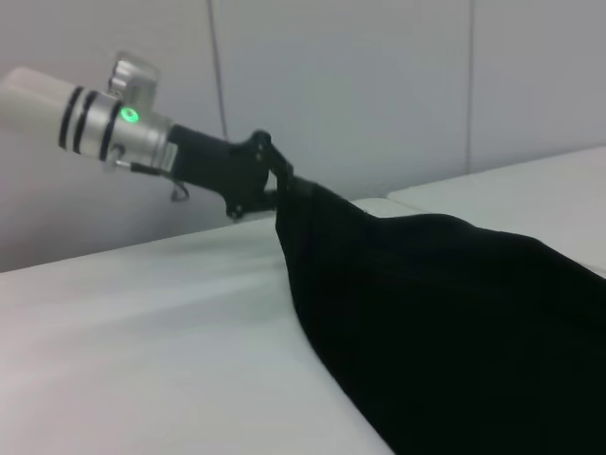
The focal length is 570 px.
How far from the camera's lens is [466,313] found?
1.479 ft

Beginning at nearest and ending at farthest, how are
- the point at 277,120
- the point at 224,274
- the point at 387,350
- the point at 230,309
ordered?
1. the point at 387,350
2. the point at 230,309
3. the point at 224,274
4. the point at 277,120

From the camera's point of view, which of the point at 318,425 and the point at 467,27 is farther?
the point at 467,27

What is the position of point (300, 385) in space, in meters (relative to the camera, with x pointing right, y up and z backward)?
(-0.005, -0.105, -0.387)

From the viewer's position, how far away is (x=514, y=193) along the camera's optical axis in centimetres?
79.6

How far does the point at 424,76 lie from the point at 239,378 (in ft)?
2.026

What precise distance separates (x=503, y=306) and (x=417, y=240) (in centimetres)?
13.6

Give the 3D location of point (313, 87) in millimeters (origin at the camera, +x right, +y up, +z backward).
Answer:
(8, 201, -816)

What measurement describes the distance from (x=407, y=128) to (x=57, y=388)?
0.636 m

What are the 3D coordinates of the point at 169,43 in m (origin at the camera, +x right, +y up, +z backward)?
(-0.177, 0.237, -0.737)

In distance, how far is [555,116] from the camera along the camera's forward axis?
38.29 inches

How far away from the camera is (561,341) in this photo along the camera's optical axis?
1.338 ft

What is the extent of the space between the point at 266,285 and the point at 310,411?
0.216 metres

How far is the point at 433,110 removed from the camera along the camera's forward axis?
2.926ft

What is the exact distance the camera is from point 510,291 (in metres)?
0.481

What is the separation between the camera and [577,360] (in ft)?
1.256

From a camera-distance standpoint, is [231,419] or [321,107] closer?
[231,419]

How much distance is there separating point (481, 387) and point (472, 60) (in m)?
0.652

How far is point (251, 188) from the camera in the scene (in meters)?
0.559

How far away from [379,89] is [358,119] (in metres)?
0.054

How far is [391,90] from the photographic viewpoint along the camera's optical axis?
0.859 meters

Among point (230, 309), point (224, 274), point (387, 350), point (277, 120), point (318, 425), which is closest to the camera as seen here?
point (318, 425)
